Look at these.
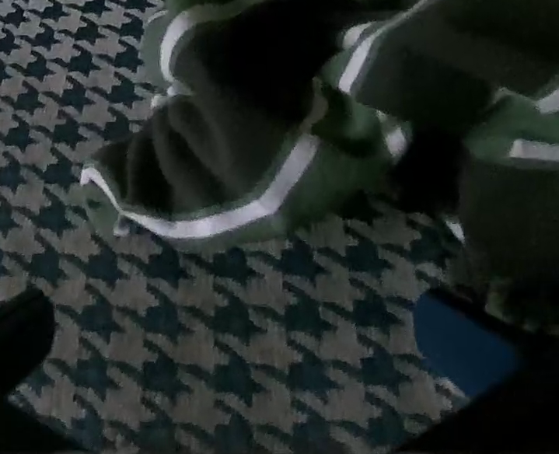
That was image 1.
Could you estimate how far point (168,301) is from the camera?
0.203 m.
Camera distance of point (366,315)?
0.200 m.
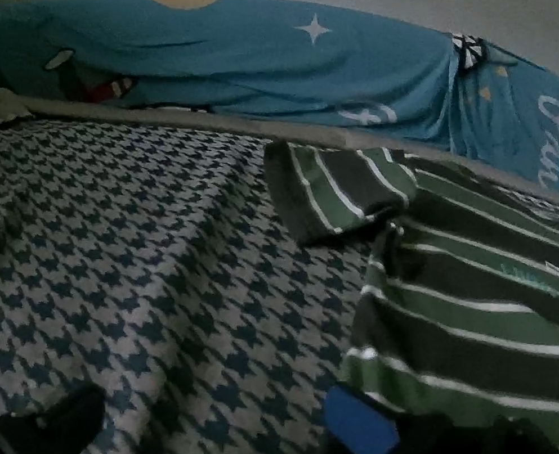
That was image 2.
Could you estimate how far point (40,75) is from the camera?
0.509 m.
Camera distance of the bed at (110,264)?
0.264 m.
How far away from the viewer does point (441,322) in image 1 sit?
0.132 m.
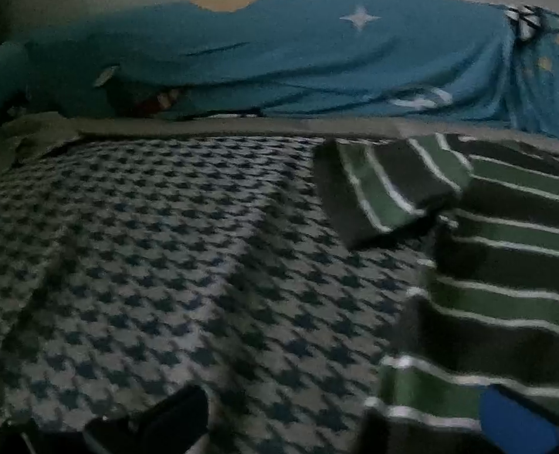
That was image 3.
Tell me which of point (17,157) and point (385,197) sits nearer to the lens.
Point (385,197).
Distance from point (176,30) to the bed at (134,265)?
0.359 m.
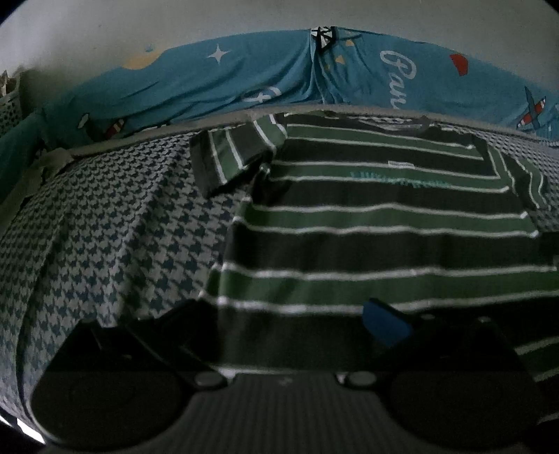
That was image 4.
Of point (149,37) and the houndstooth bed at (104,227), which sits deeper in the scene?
Point (149,37).
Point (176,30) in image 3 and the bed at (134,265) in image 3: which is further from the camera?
Point (176,30) in image 3.
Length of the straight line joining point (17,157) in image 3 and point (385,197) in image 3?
0.469 m.
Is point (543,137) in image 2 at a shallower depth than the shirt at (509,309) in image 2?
No.
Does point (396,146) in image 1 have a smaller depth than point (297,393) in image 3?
Yes.
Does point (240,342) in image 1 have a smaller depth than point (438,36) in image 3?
Yes.
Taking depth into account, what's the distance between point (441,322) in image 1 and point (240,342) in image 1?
0.083 m.
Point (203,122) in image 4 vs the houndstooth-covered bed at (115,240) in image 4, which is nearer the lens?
The houndstooth-covered bed at (115,240) in image 4.
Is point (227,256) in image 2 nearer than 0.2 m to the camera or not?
No.
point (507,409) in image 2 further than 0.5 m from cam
No.
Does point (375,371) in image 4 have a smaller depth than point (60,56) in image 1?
Yes.
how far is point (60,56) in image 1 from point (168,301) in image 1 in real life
0.145 m.
